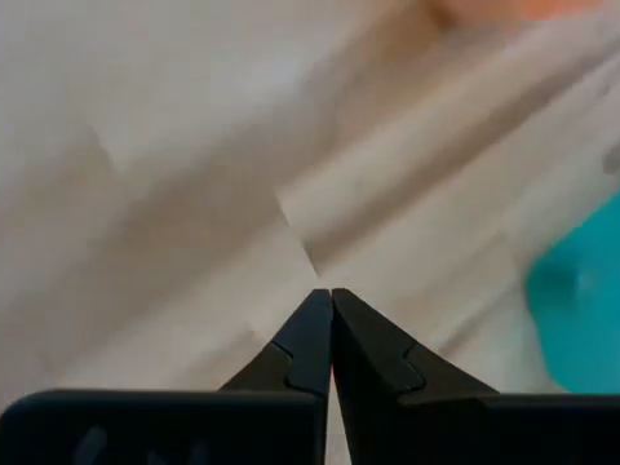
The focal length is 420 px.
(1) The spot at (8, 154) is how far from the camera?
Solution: about 0.137 m
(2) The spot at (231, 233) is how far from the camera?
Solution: about 0.179 m
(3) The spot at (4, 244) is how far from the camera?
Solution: about 0.141 m
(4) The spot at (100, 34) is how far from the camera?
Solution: about 0.143 m
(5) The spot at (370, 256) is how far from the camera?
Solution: about 0.215 m
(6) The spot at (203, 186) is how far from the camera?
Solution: about 0.169 m
